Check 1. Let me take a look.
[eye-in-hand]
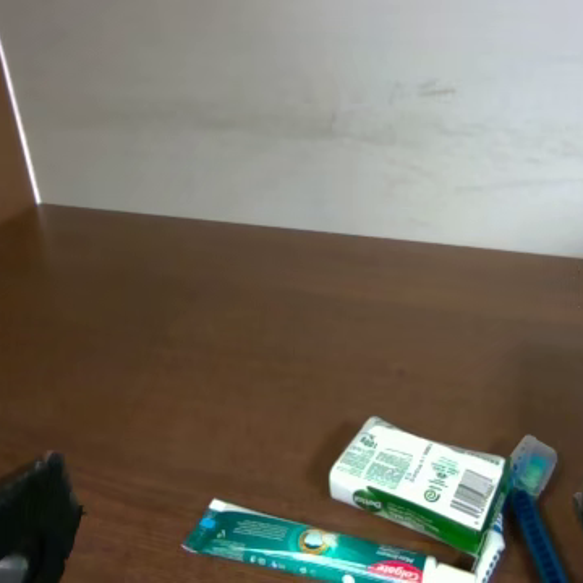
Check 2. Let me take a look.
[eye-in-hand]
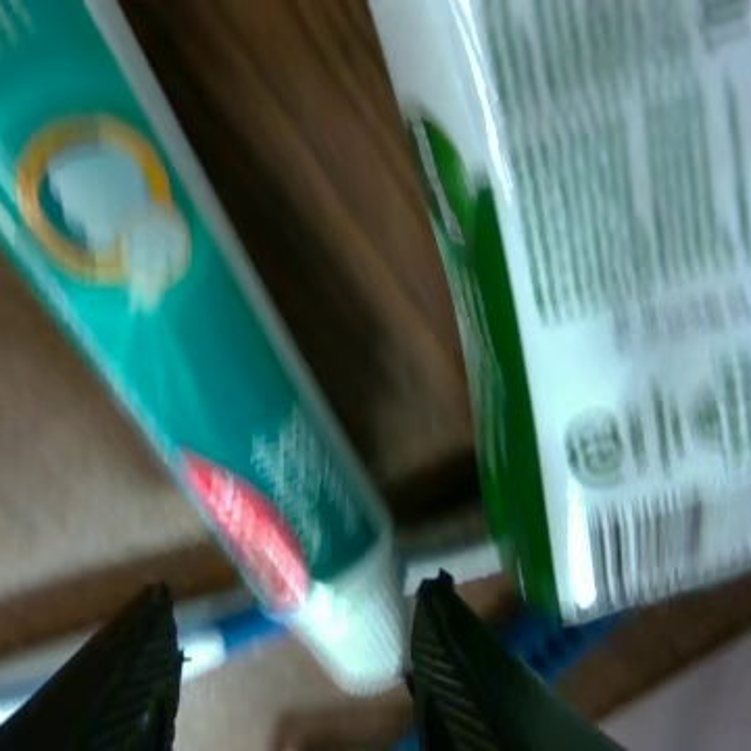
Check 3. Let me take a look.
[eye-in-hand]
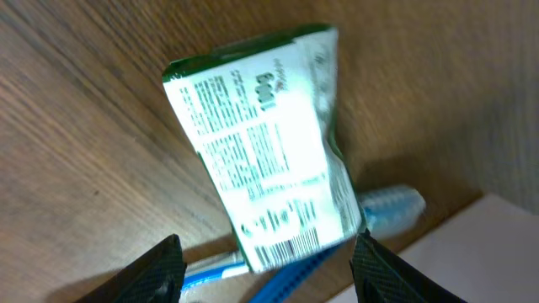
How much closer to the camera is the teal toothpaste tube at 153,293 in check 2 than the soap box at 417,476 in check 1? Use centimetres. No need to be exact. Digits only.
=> 20
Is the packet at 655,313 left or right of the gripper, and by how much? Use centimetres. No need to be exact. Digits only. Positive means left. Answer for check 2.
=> -4
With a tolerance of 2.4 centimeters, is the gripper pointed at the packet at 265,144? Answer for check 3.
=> No
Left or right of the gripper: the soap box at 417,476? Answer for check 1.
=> right
